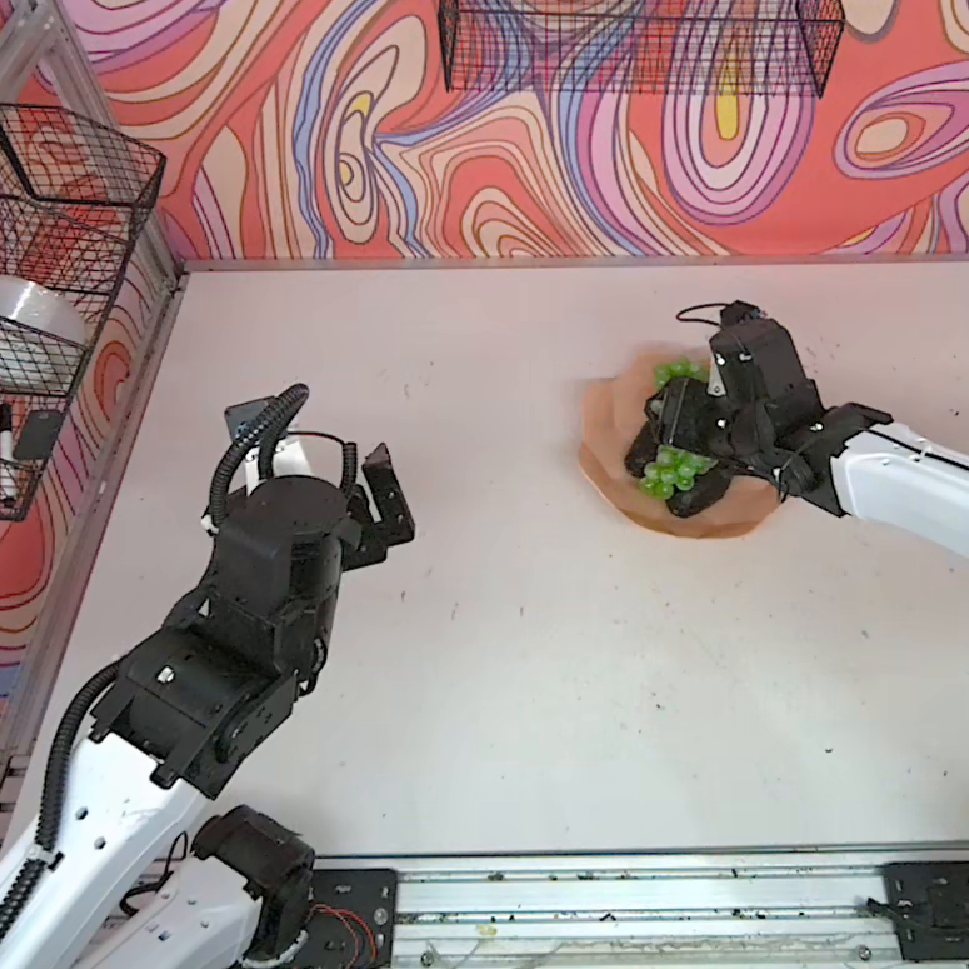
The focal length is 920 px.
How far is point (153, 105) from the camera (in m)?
1.074
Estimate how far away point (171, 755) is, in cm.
47.5
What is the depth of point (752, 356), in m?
0.722
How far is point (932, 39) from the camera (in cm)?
104.6
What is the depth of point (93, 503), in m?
1.053
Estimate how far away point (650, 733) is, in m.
0.848
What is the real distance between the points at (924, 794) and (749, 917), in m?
0.192
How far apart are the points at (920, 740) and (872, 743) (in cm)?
4.5
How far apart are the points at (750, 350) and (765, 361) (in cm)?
1.7
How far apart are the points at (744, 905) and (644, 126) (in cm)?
82.4
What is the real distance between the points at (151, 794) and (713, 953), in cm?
50.2
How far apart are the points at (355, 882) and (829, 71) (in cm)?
82.1
